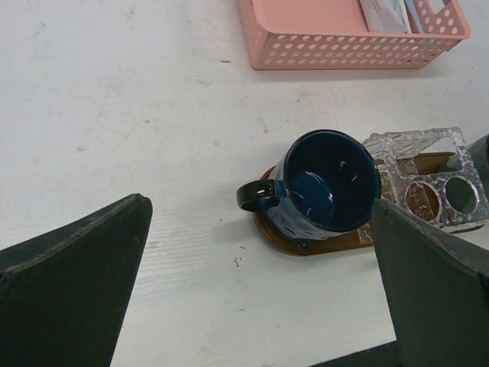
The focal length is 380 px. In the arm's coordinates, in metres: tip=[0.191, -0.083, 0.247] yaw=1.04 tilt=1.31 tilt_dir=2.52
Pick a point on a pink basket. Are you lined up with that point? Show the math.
Pink basket: at (288, 3)
Going straight down, the gripper lands at: (191, 274)
Gap right in the image ≈ 0.099 m
Gap up in the image ≈ 0.365 m
Image right, in the arm's axes = (cos(yaw), sin(yaw)) = (cos(1.04), sin(1.04)) = (0.506, 0.862)
Image up, in the arm's axes = (-sin(yaw), cos(yaw)) = (-0.862, 0.506)
Move = gap right * image right + gap up * image up = 0.099 * (0.506, 0.862) + 0.365 * (-0.862, 0.506) = (-0.265, 0.270) m
Target = tip + move = (0.191, -0.083) + (-0.265, 0.270) = (-0.074, 0.187) m
Distance to move = sqrt((-0.265)^2 + 0.270^2) = 0.378 m
Lined up (within 0.02 m)? 0.378 >= 0.02, so no
